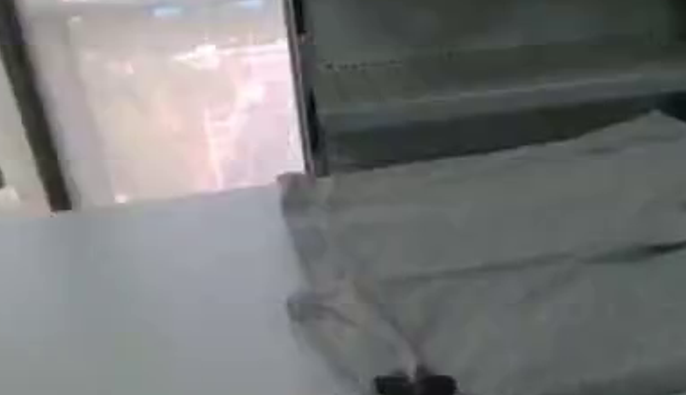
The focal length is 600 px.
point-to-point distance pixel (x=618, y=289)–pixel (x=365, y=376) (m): 0.15
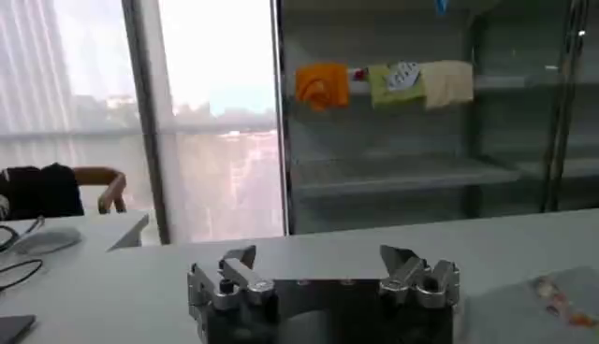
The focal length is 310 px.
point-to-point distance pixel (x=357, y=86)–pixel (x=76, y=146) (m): 1.53
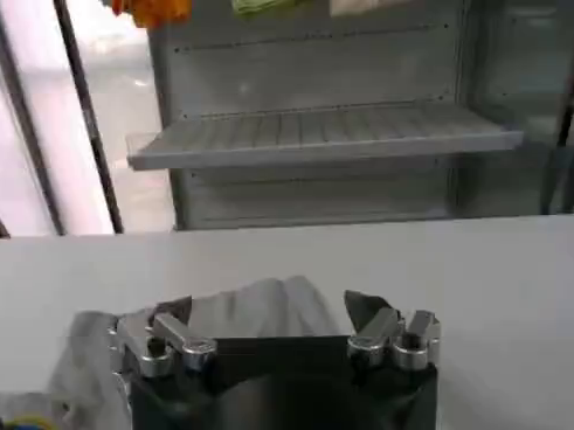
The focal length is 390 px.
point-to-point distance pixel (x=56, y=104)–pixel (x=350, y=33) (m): 1.15
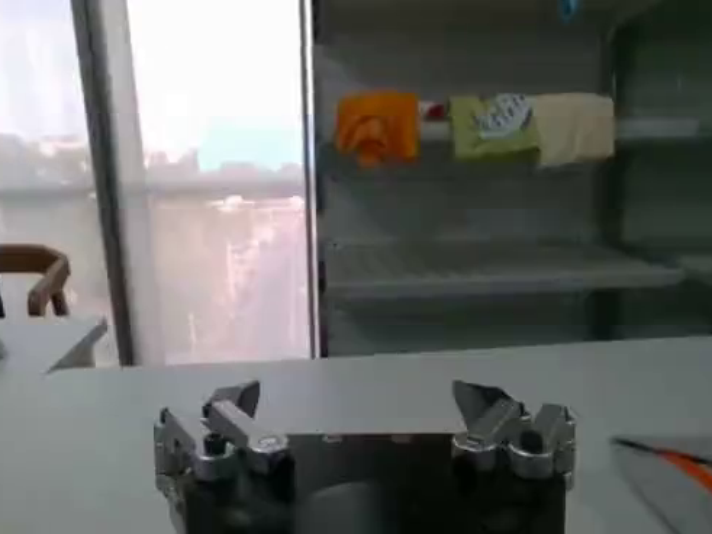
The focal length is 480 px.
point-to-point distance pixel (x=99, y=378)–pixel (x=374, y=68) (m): 1.18
